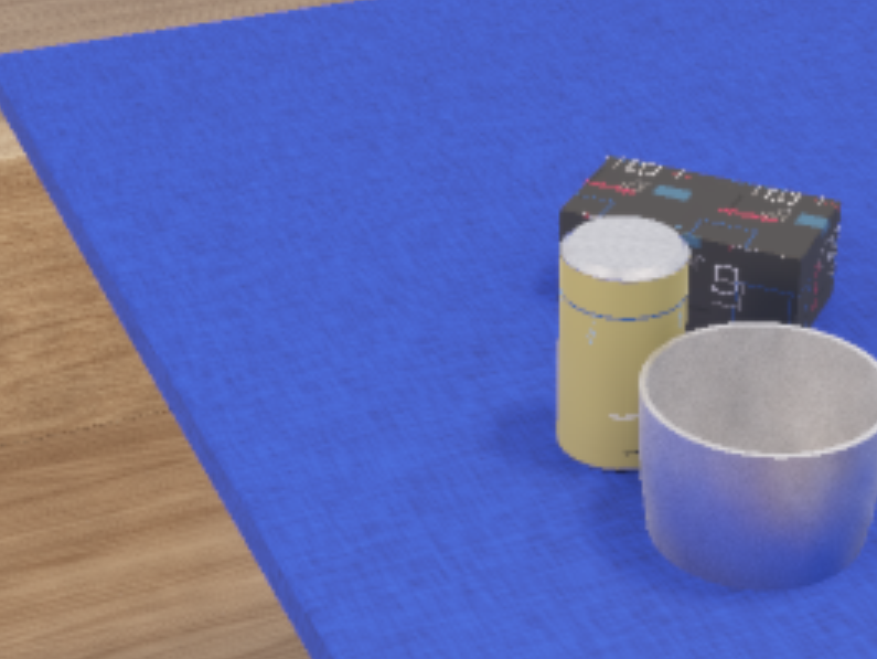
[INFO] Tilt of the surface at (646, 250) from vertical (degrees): 89
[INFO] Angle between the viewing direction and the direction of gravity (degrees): 60
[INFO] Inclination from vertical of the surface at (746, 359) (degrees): 2
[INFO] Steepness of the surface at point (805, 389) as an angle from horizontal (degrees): 86
